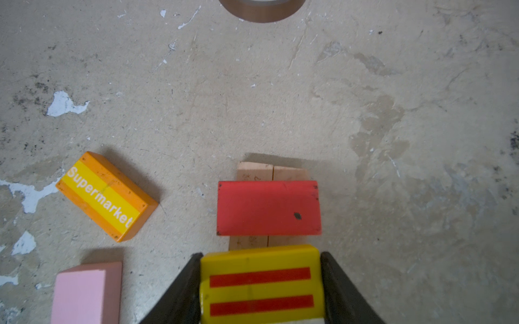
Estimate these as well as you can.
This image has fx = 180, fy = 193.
Query: Would denying that the orange Supermarket block @ (x=94, y=185) is to the left of the yellow block @ (x=258, y=285) be a mistake?
Result: yes
Query: Which vertical rule-of-thirds line is the orange Supermarket block @ (x=94, y=185) nearer to: left or right?
Result: left
Query: If the image is cropped to the columns between its right edge and the yellow block @ (x=258, y=285)'s center, is the pink block @ (x=87, y=287)'s center inside the crop?
Result: no
Query: To approach the pink block @ (x=87, y=287), should a gripper at the image's centre head right or left in the picture?
Result: left
Query: A caption banner slides in from one edge of the photo. From which edge, top or bottom, must it come to cover the red block @ (x=260, y=207) before the pink block @ (x=87, y=287)?
Result: top
